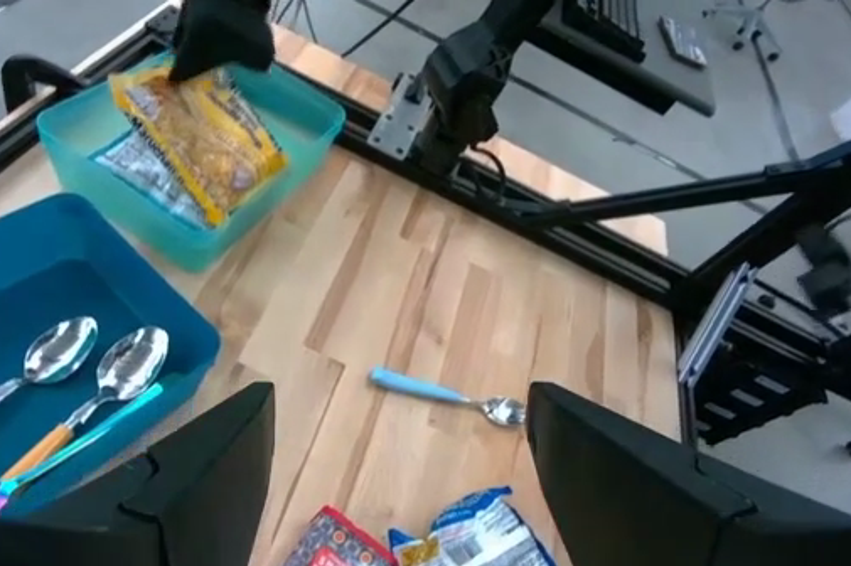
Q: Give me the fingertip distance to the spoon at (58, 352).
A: 0.37 meters.
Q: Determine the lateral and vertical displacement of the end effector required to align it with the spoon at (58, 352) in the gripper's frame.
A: Left: 0.23 meters; down: 0.11 meters.
